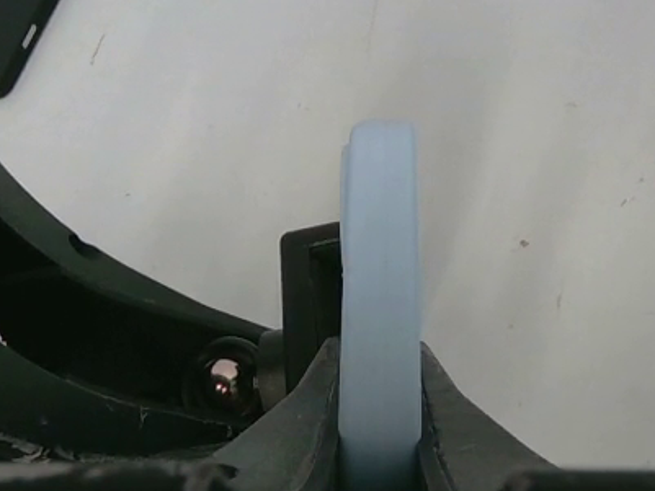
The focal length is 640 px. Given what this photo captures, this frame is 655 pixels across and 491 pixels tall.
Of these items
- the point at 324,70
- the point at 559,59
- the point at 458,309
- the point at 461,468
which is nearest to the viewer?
the point at 461,468

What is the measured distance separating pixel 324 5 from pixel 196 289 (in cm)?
20.5

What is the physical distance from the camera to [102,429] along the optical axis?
0.142 meters

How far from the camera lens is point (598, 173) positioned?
1.117ft

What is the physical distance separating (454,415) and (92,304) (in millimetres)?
103

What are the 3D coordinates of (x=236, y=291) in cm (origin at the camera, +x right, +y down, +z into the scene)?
(-5.4, 2.8, 38.8)

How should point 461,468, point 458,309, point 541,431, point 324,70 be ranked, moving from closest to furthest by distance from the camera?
point 461,468
point 541,431
point 458,309
point 324,70

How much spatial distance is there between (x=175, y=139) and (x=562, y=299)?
269 millimetres

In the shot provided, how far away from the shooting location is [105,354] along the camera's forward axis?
0.167 metres

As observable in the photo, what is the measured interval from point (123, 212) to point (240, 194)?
83 millimetres

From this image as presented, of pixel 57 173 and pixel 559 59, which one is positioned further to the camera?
pixel 57 173

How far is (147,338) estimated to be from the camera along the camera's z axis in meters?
0.173

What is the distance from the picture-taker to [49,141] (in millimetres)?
473

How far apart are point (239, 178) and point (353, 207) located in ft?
1.026

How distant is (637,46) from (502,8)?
3.33 inches

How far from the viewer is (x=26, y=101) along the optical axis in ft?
1.613

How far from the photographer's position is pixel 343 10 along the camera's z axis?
1.409 feet

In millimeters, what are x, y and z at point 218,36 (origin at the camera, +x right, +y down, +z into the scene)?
(-74, -143, 455)

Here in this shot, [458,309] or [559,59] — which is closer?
[458,309]

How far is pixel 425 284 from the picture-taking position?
0.352 meters

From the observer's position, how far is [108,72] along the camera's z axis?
1.562 ft

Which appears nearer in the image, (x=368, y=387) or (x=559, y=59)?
(x=368, y=387)

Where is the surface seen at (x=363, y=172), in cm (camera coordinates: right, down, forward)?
(0.6, -1.3, 11.1)
